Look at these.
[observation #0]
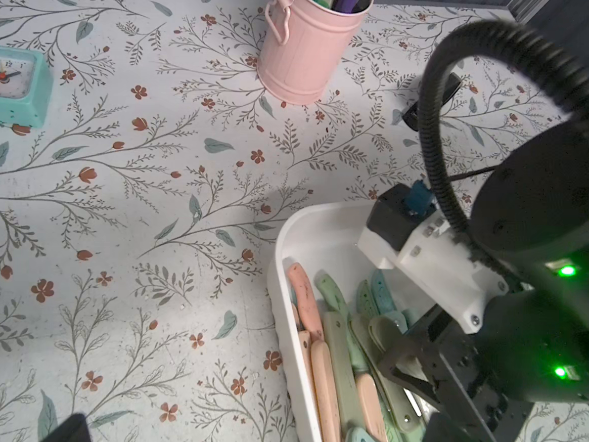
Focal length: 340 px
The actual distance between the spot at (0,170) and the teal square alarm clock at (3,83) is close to 7 centimetres.
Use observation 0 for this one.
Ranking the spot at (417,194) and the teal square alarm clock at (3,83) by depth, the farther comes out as the teal square alarm clock at (3,83).
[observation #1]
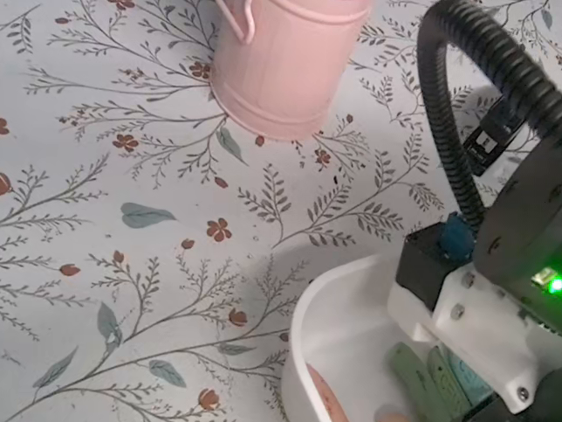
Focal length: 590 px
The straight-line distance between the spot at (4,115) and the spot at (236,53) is 15 centimetres.
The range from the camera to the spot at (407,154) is 48 centimetres.
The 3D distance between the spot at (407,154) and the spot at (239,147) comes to 14 centimetres.
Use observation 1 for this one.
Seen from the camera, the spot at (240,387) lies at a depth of 33 centimetres.
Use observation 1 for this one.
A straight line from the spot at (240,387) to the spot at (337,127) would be 22 centimetres long.
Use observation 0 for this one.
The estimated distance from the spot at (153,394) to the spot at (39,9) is 40 centimetres.
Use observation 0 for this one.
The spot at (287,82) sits 40 centimetres from the camera.
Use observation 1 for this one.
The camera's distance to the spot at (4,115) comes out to 40 centimetres.
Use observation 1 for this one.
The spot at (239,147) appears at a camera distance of 44 centimetres.
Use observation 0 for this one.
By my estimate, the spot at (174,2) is 42 centimetres from the camera.
